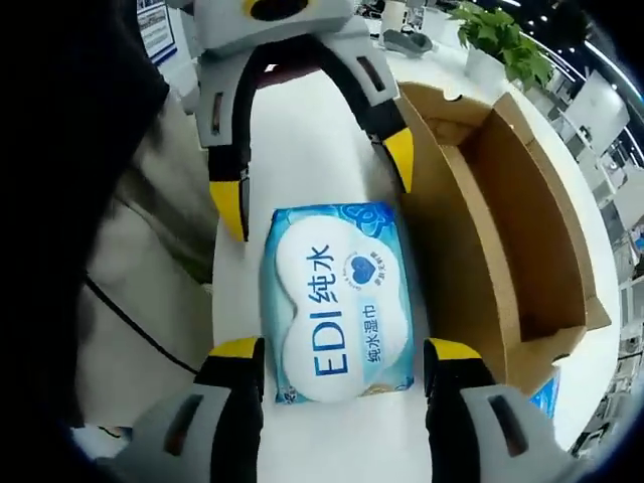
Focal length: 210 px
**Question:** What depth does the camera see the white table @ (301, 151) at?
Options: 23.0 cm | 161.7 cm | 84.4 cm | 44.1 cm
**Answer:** 23.0 cm

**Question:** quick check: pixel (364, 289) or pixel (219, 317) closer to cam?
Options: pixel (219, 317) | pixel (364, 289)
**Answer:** pixel (364, 289)

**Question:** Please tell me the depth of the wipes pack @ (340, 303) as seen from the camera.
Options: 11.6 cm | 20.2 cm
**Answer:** 11.6 cm

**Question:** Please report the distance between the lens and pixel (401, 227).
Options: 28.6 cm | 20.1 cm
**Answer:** 20.1 cm

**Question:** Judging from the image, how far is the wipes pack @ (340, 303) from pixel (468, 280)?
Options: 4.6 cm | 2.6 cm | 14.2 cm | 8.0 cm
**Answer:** 8.0 cm

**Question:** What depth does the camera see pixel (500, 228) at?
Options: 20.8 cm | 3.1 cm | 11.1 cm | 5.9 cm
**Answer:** 20.8 cm

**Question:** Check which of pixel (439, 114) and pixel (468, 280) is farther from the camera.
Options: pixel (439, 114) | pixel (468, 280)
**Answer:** pixel (439, 114)

